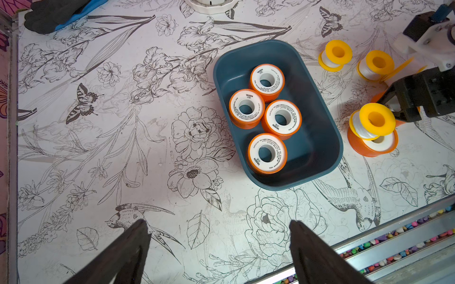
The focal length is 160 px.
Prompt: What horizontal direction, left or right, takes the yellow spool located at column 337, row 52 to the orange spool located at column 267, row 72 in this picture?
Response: Left.

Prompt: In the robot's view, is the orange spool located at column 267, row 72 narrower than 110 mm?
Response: Yep.

